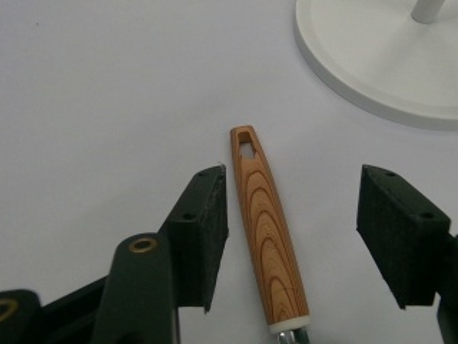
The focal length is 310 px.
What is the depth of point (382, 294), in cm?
16.6
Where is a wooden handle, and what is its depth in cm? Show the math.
Location: (266, 230)
Endpoints: (247, 237), (287, 227)
Apparent size = √((287 − 247)² + (237 − 227)²) = 41 px
Physical size ≈ 2.2 cm
Depth = focal length × physical size / apparent size = 310 × 2.2 / 41 = 16.6 cm
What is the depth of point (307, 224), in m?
0.184
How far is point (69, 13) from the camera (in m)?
0.268
